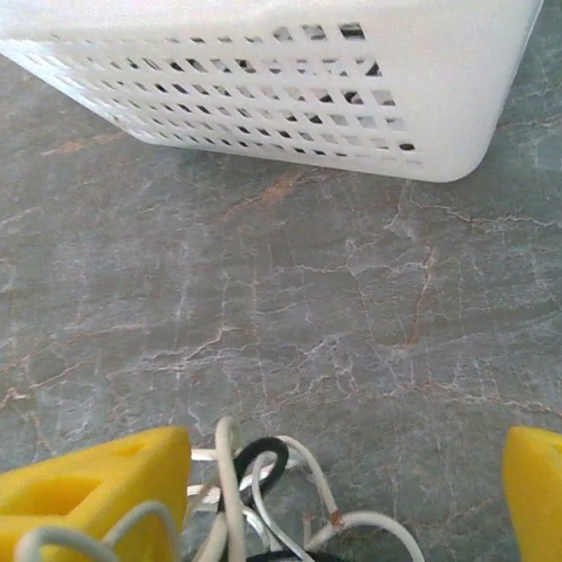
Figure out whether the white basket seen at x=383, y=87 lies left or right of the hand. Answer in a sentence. Relative to my fingers, the white basket is on my right.
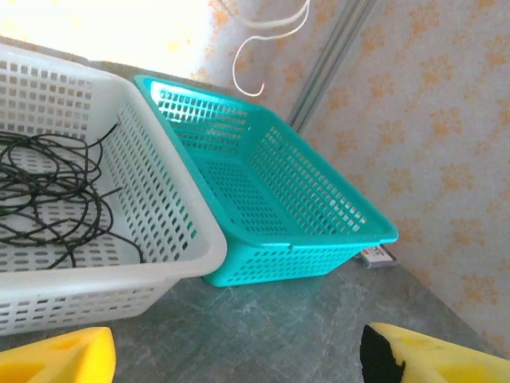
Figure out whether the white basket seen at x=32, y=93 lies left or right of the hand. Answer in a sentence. Relative to my fingers, the white basket is on my left.
